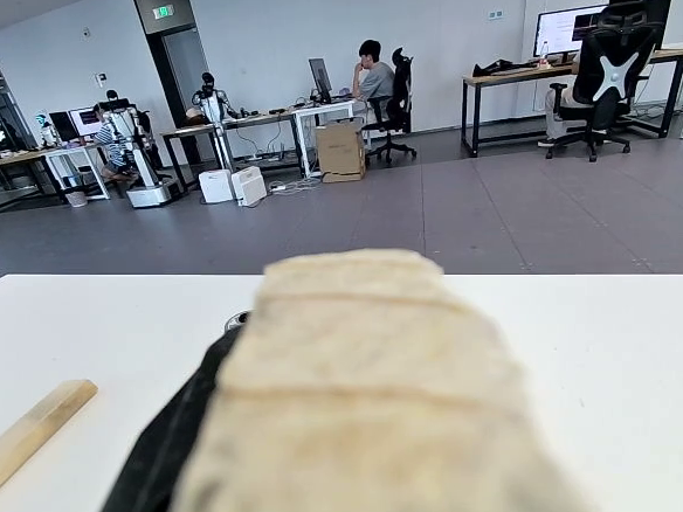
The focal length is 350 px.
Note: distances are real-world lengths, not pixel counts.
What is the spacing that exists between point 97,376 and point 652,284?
1.840 ft

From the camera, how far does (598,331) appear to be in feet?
0.99

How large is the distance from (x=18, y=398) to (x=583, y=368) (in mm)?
545

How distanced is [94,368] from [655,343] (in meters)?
0.53

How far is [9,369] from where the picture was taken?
0.40 metres

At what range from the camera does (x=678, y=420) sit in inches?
8.91

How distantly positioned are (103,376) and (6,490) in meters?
0.12

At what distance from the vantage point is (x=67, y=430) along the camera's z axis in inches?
11.95

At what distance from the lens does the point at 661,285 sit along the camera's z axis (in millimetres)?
335

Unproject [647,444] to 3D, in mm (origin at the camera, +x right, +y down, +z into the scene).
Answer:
(191, 118, 217)

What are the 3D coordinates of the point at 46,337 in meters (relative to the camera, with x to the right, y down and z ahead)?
(-0.392, 0.107, 0.448)

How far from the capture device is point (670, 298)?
12.56 inches

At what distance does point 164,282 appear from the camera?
1.697ft

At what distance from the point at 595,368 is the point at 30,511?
1.449 ft

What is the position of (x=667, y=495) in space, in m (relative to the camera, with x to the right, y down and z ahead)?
(0.183, 0.133, 0.190)

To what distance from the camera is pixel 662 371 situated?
26.0 cm

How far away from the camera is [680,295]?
32.1cm
